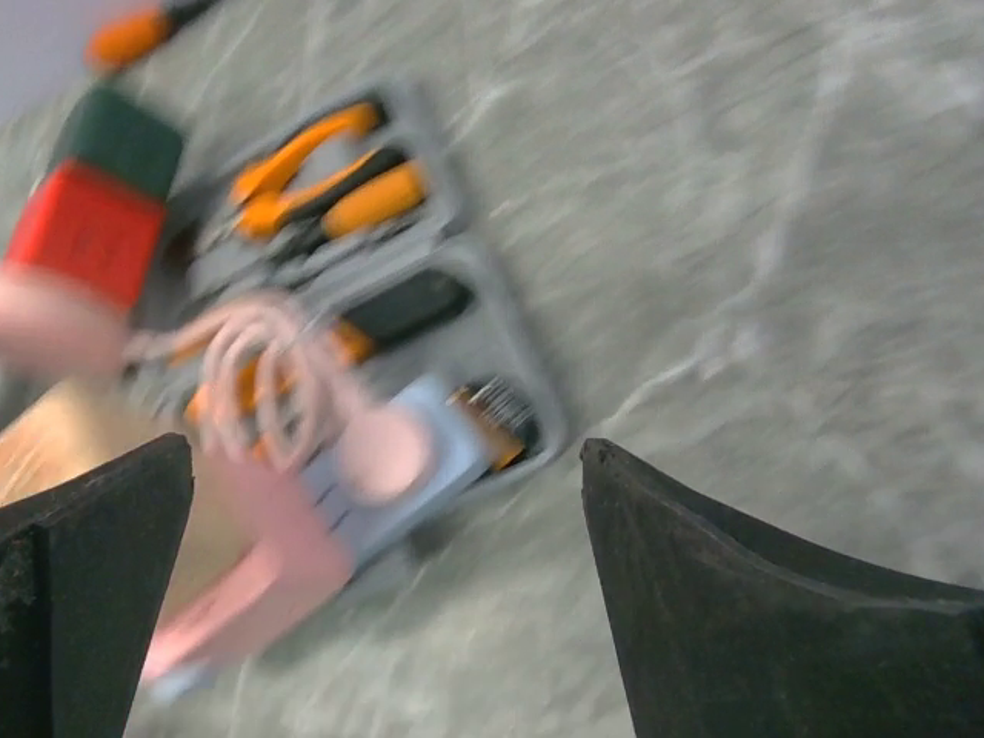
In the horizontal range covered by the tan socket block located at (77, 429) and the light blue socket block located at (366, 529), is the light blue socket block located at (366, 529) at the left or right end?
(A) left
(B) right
(B) right
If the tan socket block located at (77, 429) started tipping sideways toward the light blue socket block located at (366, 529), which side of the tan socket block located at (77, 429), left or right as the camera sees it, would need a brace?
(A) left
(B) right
(B) right
